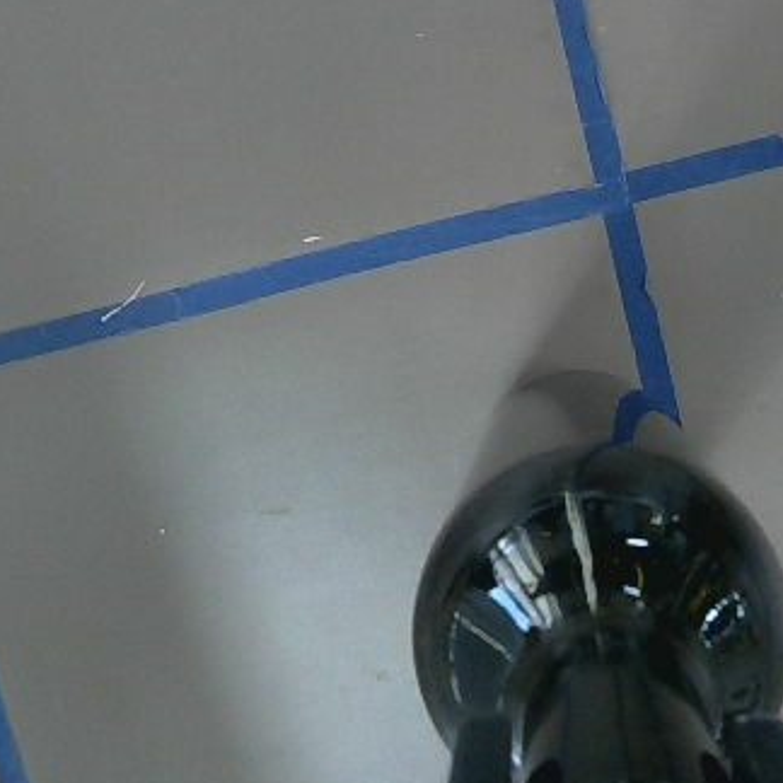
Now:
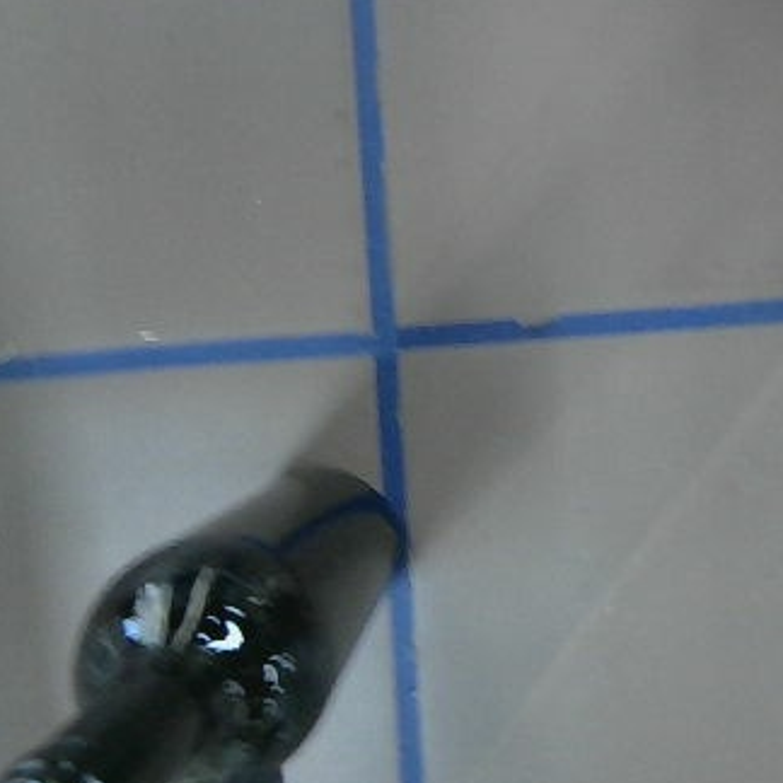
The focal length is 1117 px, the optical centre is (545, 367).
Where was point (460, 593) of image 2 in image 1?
[759, 499]
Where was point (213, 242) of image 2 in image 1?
[376, 104]
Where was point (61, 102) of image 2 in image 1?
out of view
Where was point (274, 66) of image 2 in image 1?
out of view
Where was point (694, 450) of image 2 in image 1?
out of view
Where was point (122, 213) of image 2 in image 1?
[252, 87]
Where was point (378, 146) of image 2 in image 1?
out of view
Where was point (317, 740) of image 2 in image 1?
hidden
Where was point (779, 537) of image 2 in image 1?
out of view
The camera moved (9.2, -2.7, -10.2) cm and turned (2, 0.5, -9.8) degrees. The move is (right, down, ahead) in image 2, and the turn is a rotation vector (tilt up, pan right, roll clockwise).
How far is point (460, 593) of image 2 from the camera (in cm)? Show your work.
In image 1: (759, 499)
Lens distortion: small
Without the rotation = (759, 499) rotated by (-2, -0.5, 9.8) degrees = (721, 572)
Disparity in x = 721 - 460 = 261 px
Pixels from centre = 721 - 545 = 176 px
Depth = (focal length × move right - pixels from centre × move ahead) / disparity = (1117 × 9.2 - 176 × (-10.2)) / 261 = (10276.4 - (-1795.2)) / 261 = 12071.6 / 261 = 46.3 cm
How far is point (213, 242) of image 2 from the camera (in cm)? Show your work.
In image 1: (376, 104)
Lens distortion: small
Without the rotation = (376, 104) rotated by (-2, -0.5, 9.8) degrees = (411, 119)
Disparity in x = 411 - 213 = 198 px
Pixels from centre = 411 - 545 = -134 px
Depth = (focal length × move right - pixels from centre × move ahead) / disparity = (1117 × 9.2 - (-134) × (-10.2)) / 198 = (10276.4 - 1366.8) / 198 = 8909.6 / 198 = 45.0 cm
